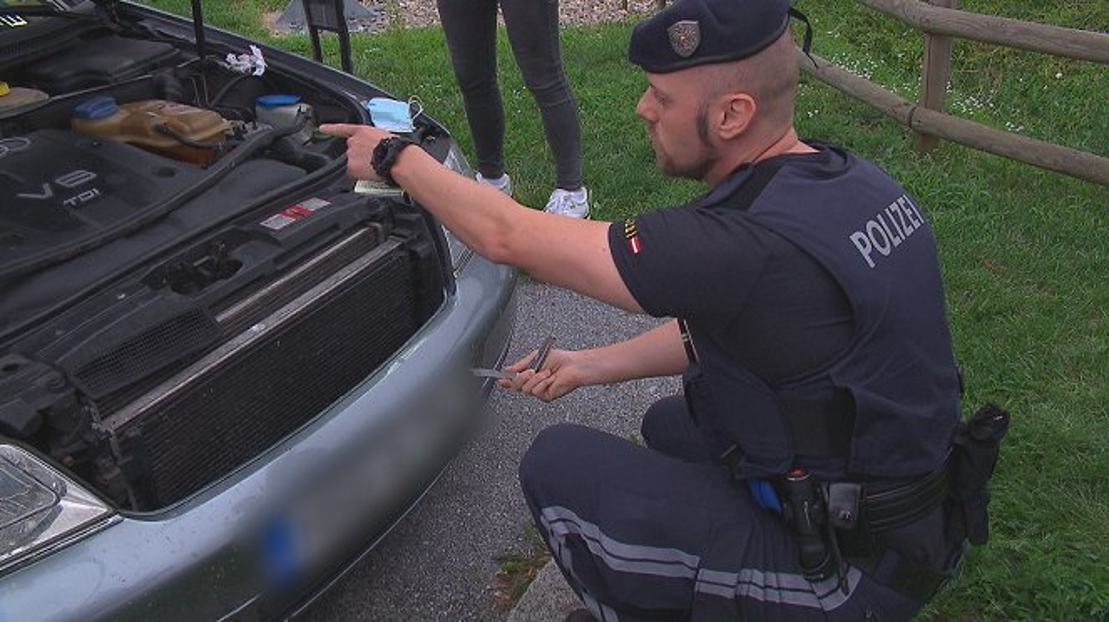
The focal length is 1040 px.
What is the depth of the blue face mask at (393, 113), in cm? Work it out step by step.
Edges: (365, 108), (423, 110)
Physical size ~ 15.6 cm
Apparent size = sqrt((423 - 365)**2 + (110 - 108)**2) = 58 px
Depth = focal length * physical size / apparent size = 1040 * 15.6 / 58 = 279.7 cm
